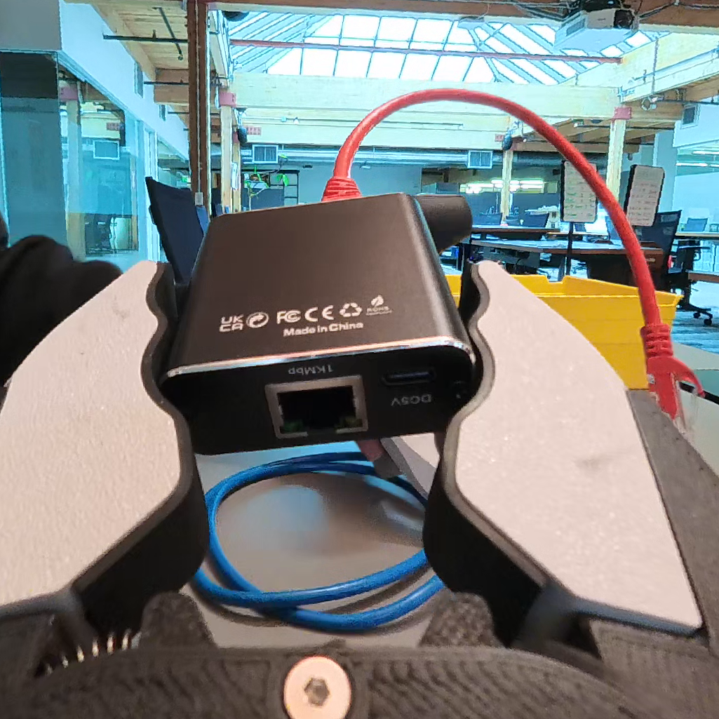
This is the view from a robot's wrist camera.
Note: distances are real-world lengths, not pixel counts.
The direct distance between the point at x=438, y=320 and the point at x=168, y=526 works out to 50 millimeters.
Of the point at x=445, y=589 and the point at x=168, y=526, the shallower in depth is the point at x=168, y=526.
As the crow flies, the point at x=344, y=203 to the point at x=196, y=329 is 48 millimeters.
